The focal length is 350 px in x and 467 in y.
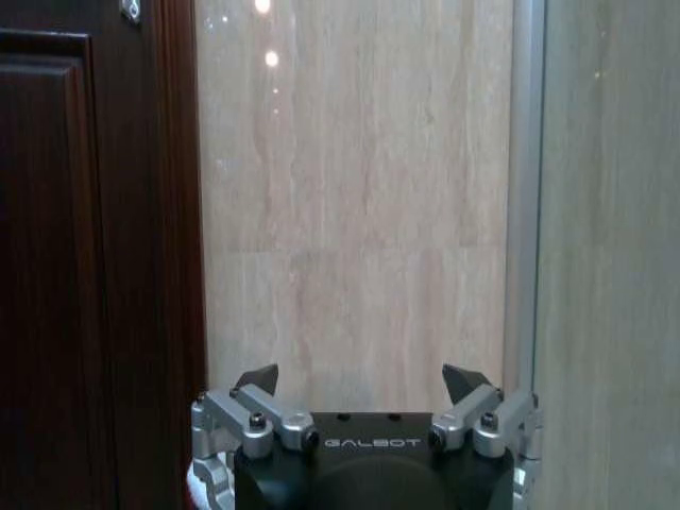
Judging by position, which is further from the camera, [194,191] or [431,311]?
[431,311]

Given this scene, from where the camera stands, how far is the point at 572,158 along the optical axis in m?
0.611

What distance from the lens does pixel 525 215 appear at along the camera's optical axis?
22.13 inches

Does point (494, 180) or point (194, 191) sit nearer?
point (194, 191)

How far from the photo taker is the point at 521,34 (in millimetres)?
567

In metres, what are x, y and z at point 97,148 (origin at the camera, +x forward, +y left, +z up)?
(0.572, 0.419, 0.143)

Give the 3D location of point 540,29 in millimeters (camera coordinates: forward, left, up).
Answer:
(552, -317, 283)

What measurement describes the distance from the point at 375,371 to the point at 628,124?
57.1 centimetres

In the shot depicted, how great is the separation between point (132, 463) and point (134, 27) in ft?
1.878

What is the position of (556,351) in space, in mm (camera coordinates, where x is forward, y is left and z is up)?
(630, -390, -124)

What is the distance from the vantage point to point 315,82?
52.8cm

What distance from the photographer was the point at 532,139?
21.86 inches

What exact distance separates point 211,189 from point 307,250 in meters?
0.159

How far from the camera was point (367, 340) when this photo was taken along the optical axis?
22.31 inches

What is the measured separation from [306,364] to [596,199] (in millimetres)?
568

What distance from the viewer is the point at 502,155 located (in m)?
0.588

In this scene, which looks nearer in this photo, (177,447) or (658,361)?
(177,447)

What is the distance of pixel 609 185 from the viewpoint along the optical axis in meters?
0.626

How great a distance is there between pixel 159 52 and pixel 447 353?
566mm

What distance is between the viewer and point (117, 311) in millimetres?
594

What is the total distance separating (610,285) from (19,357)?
1.056 metres
